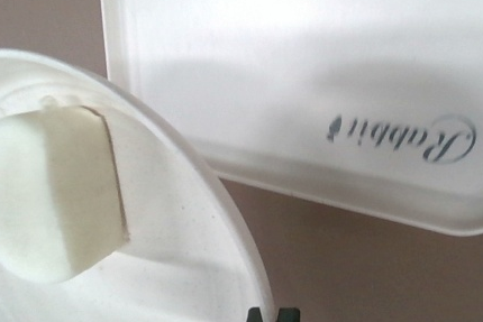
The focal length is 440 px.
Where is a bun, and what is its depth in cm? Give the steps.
Location: (47, 196)
Endpoints: (25, 113), (67, 280)
Apparent size = sqrt((67 - 25)^2 + (280 - 113)^2) = 172 px
Physical size: about 5.9 cm
Distance from the camera = focal length * physical size / apparent size = 440 * 5.9 / 172 = 15.1 cm
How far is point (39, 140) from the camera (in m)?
0.140
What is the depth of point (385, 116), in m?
0.250
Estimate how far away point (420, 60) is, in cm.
23.2
